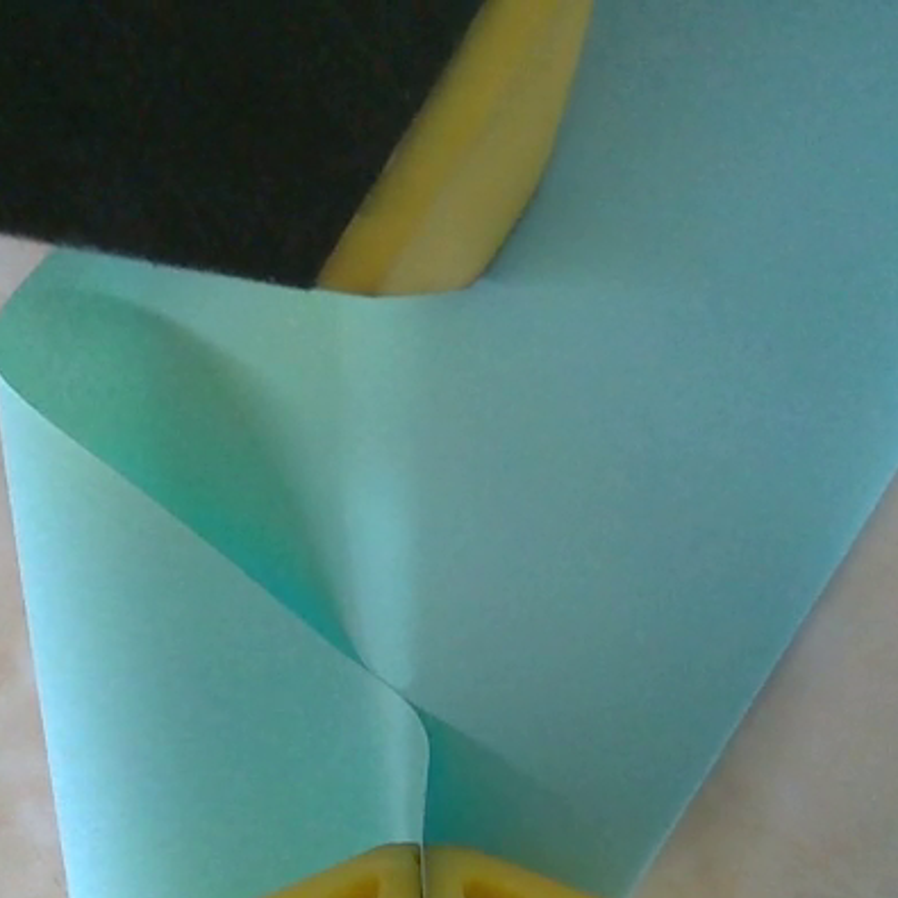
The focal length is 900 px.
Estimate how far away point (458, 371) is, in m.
0.098
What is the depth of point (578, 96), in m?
0.094
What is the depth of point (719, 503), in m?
0.087
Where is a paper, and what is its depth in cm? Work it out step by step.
Location: (544, 505)
Edge pixels: (559, 146), (651, 854)
Size in the image = sqrt((651 - 559)**2 + (854 - 146)**2) = 714 px
Actual size ~ 7.4 cm
Depth = focal length * actual size / size in the image = 900 * 7.4 / 714 = 9.3 cm
